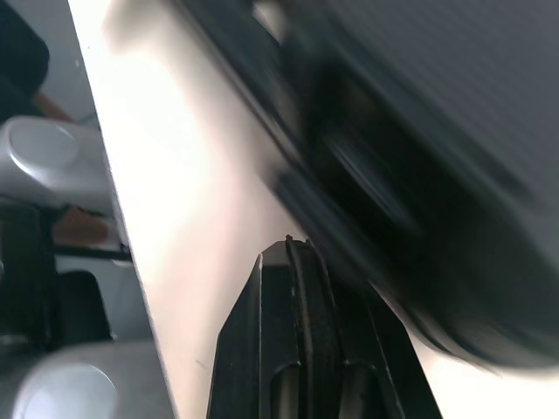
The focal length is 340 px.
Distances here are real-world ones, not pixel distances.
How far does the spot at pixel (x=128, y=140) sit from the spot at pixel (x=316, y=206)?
about 4.2 inches
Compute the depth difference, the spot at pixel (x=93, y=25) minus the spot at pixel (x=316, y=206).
about 4.1 inches
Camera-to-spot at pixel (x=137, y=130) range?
about 5.9 inches
